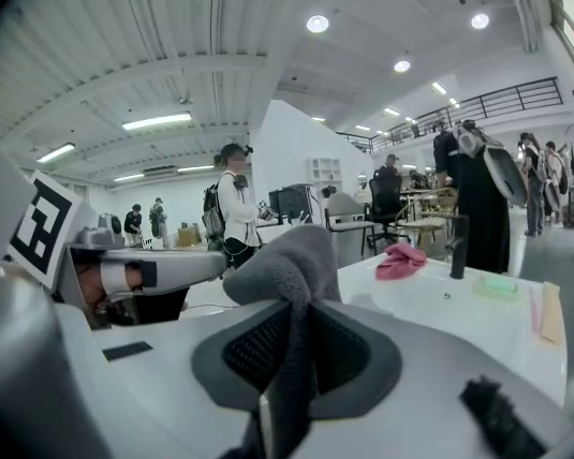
farther one between the point at column 407, row 144 and the point at column 317, row 221: The point at column 407, row 144.
the point at column 391, row 198 distance to camera: 2.02 metres.
distance between the point at column 391, row 198 and the point at column 349, row 158: 2.97 metres.
farther one between the point at column 438, row 289 and the point at column 296, row 152: The point at column 296, row 152.
depth at the point at column 349, row 158: 4.40 metres.
the point at column 435, row 228 observed depth: 0.90 metres.
